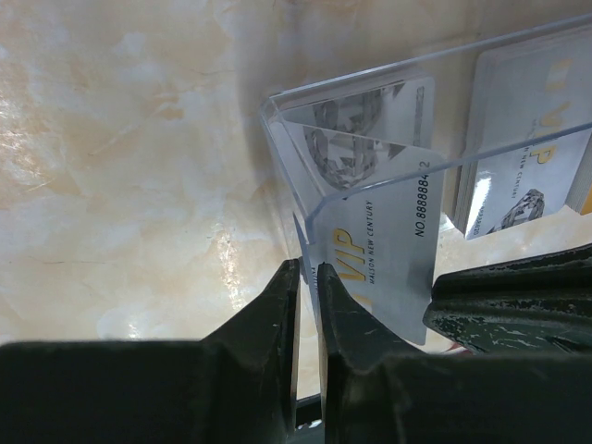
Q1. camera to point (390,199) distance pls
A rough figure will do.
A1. 13 cm

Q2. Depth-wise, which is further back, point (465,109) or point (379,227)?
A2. point (465,109)

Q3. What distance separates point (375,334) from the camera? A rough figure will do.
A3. 8 cm

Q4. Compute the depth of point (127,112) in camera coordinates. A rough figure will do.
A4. 13 cm

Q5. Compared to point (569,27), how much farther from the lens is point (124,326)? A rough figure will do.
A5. 4 cm

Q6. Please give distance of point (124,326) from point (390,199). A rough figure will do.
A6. 13 cm

